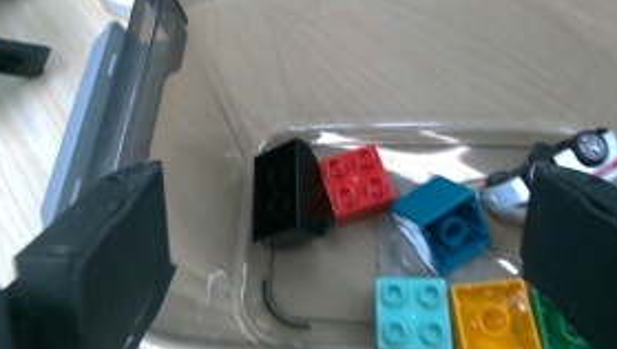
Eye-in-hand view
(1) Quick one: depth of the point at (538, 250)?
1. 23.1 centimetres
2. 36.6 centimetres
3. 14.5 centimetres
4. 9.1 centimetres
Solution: 4
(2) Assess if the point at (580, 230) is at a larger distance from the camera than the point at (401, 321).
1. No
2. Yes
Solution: 1
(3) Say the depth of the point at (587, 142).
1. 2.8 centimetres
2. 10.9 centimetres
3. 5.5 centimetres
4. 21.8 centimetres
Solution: 4
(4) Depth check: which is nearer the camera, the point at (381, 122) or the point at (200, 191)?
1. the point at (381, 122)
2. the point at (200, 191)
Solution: 2
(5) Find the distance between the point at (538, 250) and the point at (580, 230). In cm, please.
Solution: 1.3 centimetres.
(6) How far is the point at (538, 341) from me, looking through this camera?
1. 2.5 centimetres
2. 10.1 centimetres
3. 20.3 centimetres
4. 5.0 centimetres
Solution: 3
